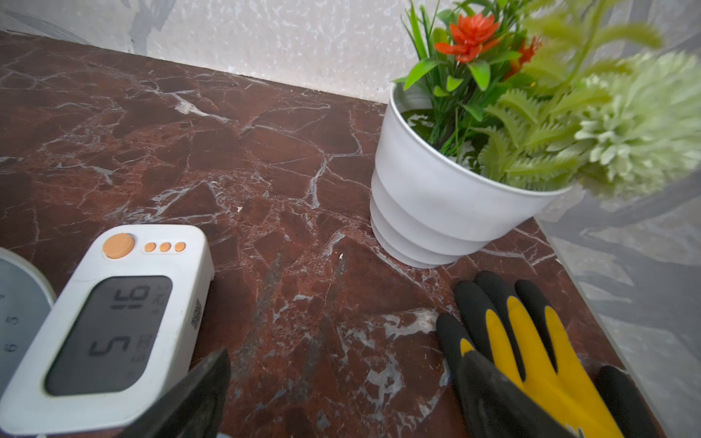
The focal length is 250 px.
**Question:** Is it the white potted plant at column 436, row 211 or the yellow-and-black glove at column 531, row 360 that's closer to the gripper fingers?
**Answer:** white potted plant

